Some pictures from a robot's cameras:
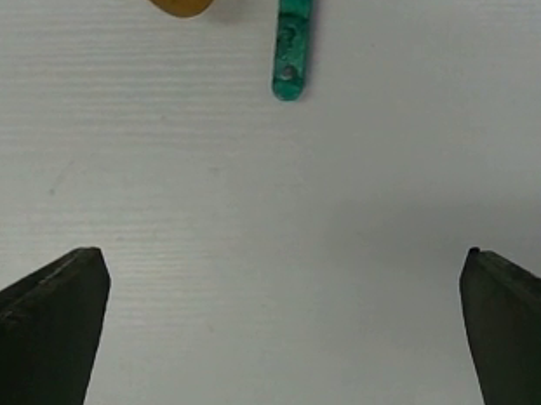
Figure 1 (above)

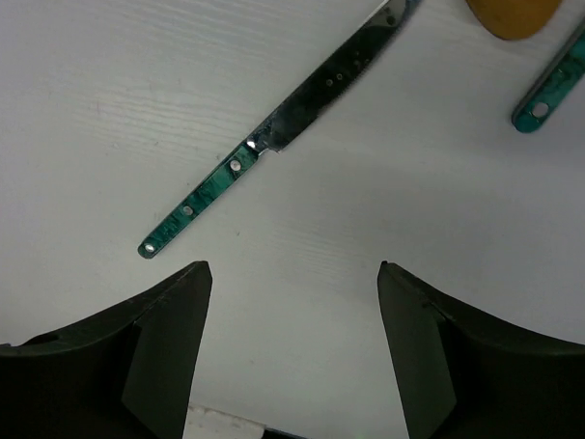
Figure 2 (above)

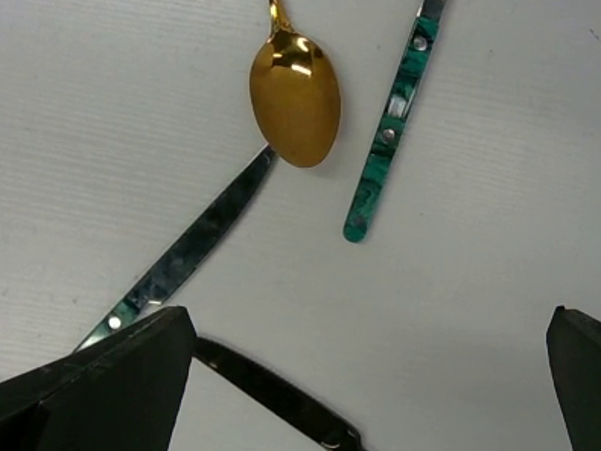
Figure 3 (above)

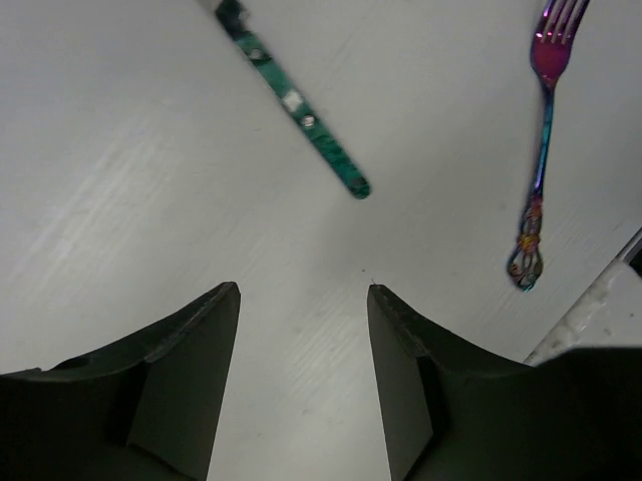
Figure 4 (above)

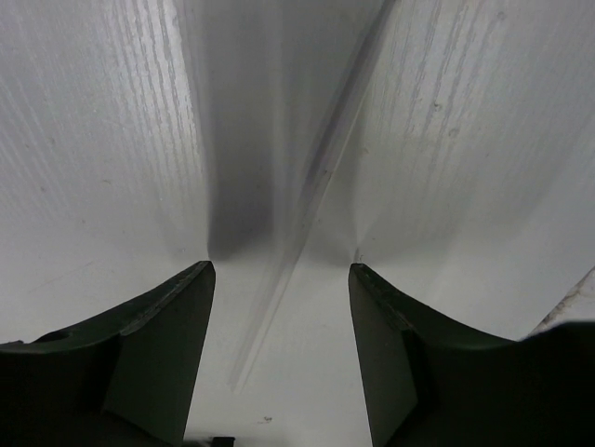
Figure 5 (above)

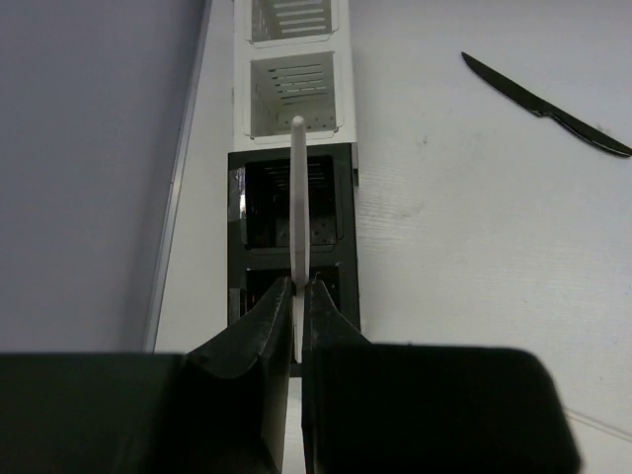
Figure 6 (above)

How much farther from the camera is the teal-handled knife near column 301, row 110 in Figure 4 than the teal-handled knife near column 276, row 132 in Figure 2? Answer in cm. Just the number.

3.5

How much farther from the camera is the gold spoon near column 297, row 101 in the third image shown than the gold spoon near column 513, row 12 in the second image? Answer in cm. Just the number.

15.0

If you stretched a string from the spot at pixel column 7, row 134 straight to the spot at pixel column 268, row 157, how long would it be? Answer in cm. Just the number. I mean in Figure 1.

11.5

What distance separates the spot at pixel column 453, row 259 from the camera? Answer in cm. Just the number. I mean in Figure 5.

14.9

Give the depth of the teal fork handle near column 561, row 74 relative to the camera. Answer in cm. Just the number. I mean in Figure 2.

15.3

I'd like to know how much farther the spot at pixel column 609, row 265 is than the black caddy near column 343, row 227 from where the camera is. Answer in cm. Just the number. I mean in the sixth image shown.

9.2

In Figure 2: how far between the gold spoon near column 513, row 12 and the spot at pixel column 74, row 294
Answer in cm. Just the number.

33.3

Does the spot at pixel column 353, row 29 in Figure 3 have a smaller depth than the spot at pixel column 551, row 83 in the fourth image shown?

no

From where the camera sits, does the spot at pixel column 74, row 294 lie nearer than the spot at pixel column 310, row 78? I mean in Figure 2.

no

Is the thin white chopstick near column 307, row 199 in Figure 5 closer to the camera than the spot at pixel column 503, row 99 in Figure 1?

yes

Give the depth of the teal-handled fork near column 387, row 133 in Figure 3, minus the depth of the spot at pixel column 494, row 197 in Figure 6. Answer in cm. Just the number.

-13.2

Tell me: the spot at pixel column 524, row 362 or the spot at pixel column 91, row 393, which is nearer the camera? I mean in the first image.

spot at pixel column 524, row 362

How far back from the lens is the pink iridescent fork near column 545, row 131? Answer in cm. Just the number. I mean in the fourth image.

24.8

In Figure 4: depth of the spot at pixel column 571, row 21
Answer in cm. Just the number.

23.6

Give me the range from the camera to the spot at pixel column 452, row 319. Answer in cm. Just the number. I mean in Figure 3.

31.7

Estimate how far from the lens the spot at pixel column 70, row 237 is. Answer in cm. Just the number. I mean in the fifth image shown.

14.7

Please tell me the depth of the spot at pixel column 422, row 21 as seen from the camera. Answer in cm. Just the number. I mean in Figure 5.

8.9

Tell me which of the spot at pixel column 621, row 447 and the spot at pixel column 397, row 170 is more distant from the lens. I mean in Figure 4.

spot at pixel column 397, row 170

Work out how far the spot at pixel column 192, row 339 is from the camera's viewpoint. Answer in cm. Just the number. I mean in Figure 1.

31.5

